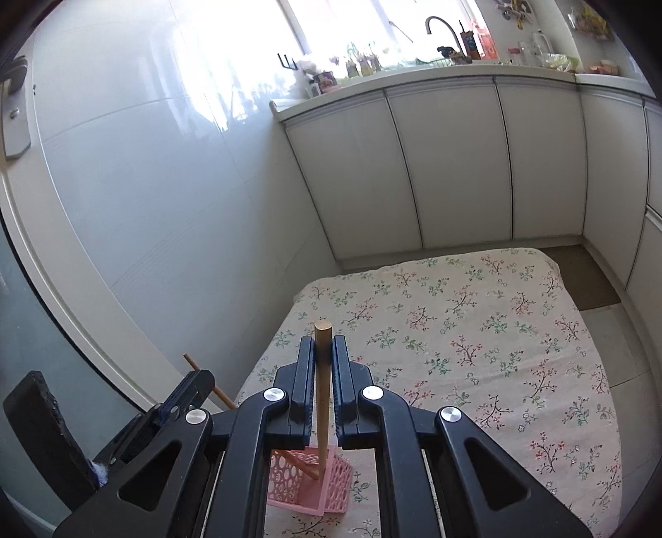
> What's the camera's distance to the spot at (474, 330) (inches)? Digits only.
14.4
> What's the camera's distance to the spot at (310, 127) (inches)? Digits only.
32.6
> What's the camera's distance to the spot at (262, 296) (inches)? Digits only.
27.5
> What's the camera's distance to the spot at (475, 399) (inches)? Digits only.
10.9
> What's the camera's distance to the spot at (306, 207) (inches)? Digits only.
38.8
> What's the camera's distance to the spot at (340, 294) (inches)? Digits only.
22.3
